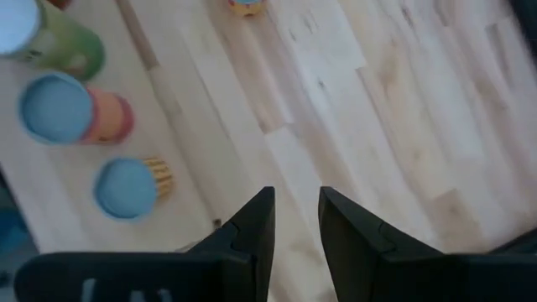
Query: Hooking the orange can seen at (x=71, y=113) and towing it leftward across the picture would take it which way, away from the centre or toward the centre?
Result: away from the centre
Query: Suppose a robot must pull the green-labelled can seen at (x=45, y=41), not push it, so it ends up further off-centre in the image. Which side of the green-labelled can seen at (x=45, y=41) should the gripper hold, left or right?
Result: left
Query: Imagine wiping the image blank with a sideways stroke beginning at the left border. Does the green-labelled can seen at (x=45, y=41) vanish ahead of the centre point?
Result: yes
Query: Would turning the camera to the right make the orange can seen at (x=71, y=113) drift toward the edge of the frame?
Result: yes
